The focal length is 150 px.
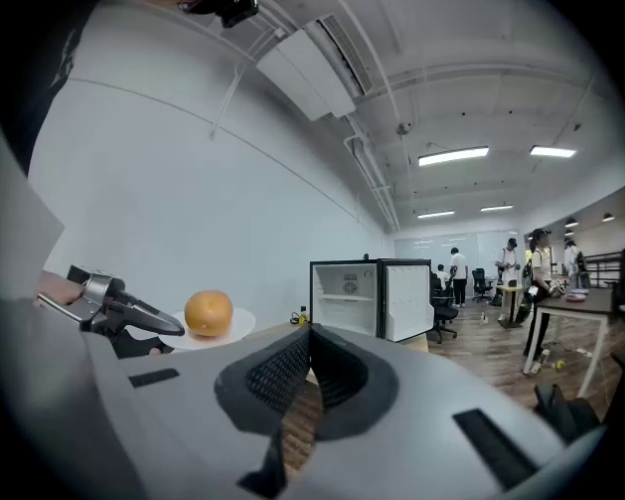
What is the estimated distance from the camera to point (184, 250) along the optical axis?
603 millimetres

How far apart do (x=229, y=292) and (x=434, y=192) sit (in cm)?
523.2

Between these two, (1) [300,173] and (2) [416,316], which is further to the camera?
(1) [300,173]

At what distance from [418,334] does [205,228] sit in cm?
126.1

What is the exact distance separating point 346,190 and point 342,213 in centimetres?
50.2

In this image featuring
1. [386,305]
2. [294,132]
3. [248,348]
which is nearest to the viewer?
[248,348]

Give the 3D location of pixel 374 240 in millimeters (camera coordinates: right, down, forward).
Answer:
(1484, -239, 3445)

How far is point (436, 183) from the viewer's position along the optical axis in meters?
3.09

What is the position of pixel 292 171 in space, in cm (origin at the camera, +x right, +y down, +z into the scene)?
(-18.5, -72.6, 128.7)

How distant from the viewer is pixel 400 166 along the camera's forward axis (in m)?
2.79

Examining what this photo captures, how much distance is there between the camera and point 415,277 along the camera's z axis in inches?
28.14

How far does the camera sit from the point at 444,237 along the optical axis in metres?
3.60

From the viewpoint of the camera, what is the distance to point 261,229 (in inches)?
39.28

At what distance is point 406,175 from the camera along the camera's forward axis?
119.68 inches

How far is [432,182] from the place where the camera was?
307.9 cm

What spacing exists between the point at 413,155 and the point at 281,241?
2.93 m

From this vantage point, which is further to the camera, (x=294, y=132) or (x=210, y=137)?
(x=294, y=132)
